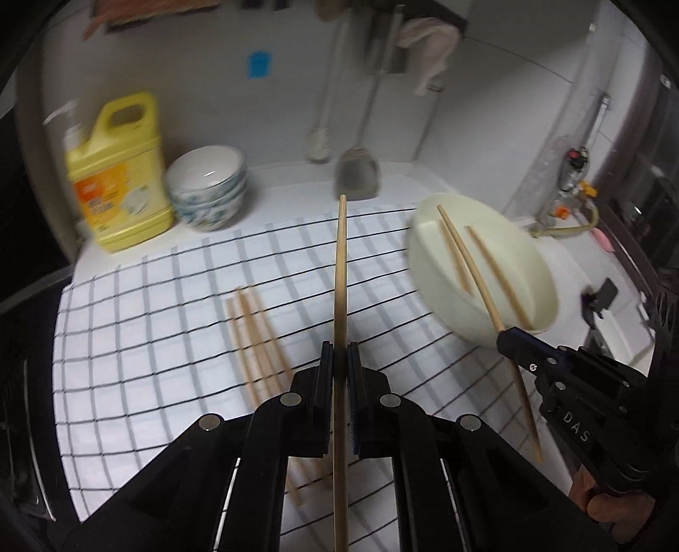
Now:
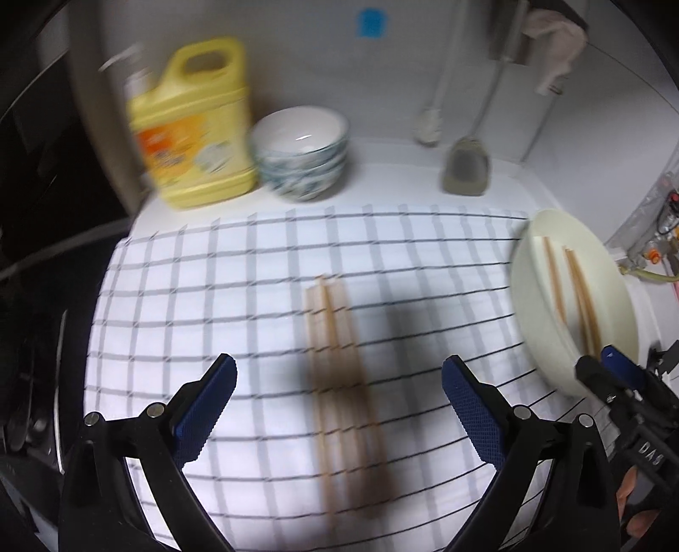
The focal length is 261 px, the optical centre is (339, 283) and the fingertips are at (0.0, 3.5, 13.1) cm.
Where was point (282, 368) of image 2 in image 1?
[217, 369]
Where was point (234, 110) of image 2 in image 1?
[151, 157]
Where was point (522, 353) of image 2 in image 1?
[433, 320]
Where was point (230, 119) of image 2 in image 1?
[148, 165]
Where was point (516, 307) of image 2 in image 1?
[418, 284]
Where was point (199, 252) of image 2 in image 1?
[134, 286]
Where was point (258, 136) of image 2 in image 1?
[171, 177]
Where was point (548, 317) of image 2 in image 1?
[449, 289]
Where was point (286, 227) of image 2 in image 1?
[203, 252]
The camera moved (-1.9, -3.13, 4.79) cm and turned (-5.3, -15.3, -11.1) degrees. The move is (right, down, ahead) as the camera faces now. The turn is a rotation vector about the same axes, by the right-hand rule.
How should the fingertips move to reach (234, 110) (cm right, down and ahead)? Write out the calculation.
In image 1: (151, 157)
Lens distortion: too large to triangulate
Depth by eye ≈ 22.2 cm
Right of the camera ≈ -11.5 cm
Down from the camera ≈ -19.0 cm
From the fingertips = (right, down, depth) − fingertips = (-11.5, -19.0, 22.2) − (0.0, 3.5, 13.1) = (-11.5, -22.5, 9.1) cm
Between the fingers? no
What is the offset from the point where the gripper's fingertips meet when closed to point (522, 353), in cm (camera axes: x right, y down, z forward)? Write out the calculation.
In image 1: (433, 320)
Lens distortion: too large to triangulate
Depth by eye ≈ 25.3 cm
Right of the camera ≈ 22.3 cm
Down from the camera ≈ 8.4 cm
From the fingertips = (right, down, depth) − fingertips = (22.3, 8.4, 25.3) − (0.0, 3.5, 13.1) = (22.3, 4.9, 12.2) cm
Between the fingers? no
